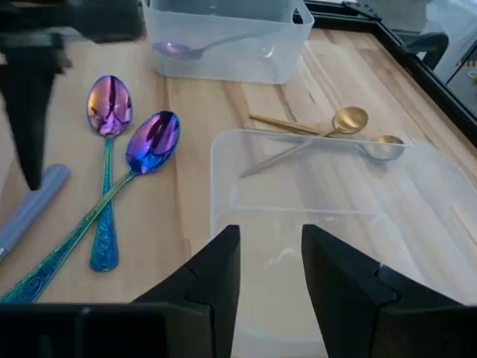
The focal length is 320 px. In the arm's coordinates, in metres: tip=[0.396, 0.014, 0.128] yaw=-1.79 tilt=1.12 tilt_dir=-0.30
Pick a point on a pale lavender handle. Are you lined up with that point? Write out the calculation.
Pale lavender handle: at (30, 213)
Going straight down, the gripper lands at: (224, 352)
Offset right in the picture ≈ -0.152 m
Offset up in the picture ≈ 0.084 m
Picture right, in the arm's axes = (cos(yaw), sin(yaw)) = (cos(-1.79), sin(-1.79)) = (-0.217, -0.976)
Picture up, in the arm's axes = (-sin(yaw), cos(yaw)) = (0.976, -0.217)
Move = offset right × picture right + offset up × picture up = -0.152 × (-0.217, -0.976) + 0.084 × (0.976, -0.217) = (0.115, 0.130) m
Target = tip + move = (0.396, 0.014) + (0.115, 0.130) = (0.511, 0.144) m
Distance to move = √(0.115² + 0.130²) = 0.174 m
Lined up (within 0.02 m)? 0.174 ≥ 0.02, so no
